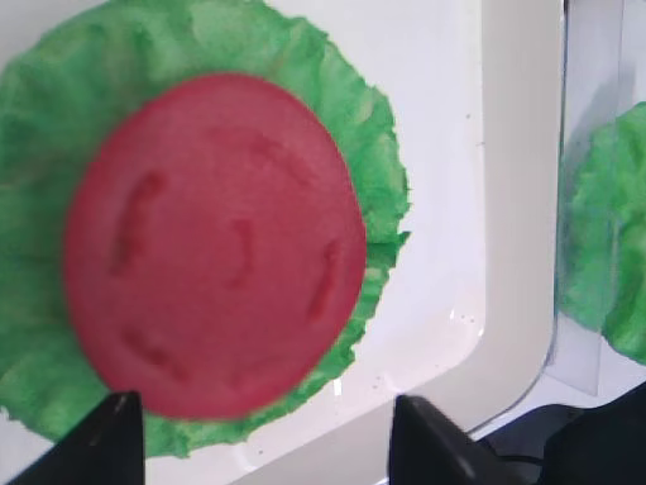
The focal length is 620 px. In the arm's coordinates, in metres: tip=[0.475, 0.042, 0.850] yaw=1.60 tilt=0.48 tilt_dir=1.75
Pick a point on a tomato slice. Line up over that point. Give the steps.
Tomato slice: at (216, 243)
Spot straight below the gripper: (215, 365)
Gap right in the image ≈ 0.001 m
Gap up in the image ≈ 0.029 m
Image right, in the arm's axes = (cos(yaw), sin(yaw)) = (cos(1.60), sin(1.60)) = (-0.029, 1.000)
Image up, in the arm's axes = (-sin(yaw), cos(yaw)) = (-1.000, -0.029)
Move = gap right × image right + gap up × image up = 0.001 × (-0.029, 1.000) + 0.029 × (-1.000, -0.029) = (-0.029, 0.000) m
New position = tip + move = (0.475, 0.042) + (-0.029, 0.000) = (0.446, 0.042) m
Length of the move = √((-0.029)² + 0.000²) = 0.029 m
Lined up to begin with (within 0.02 m)? 0.029 ≥ 0.02, so no
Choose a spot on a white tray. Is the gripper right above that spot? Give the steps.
White tray: at (467, 70)
Spot straight below the gripper: (215, 365)
Gap right in the image ≈ 0.106 m
Gap up in the image ≈ 0.066 m
Image right, in the arm's axes = (cos(yaw), sin(yaw)) = (cos(1.60), sin(1.60)) = (-0.029, 1.000)
Image up, in the arm's axes = (-sin(yaw), cos(yaw)) = (-1.000, -0.029)
Move = gap right × image right + gap up × image up = 0.106 × (-0.029, 1.000) + 0.066 × (-1.000, -0.029) = (-0.069, 0.104) m
New position = tip + move = (0.475, 0.042) + (-0.069, 0.104) = (0.406, 0.146) m
Length of the move = √((-0.069)² + 0.104²) = 0.125 m
Lined up (within 0.02 m)? 0.125 ≥ 0.02, so no
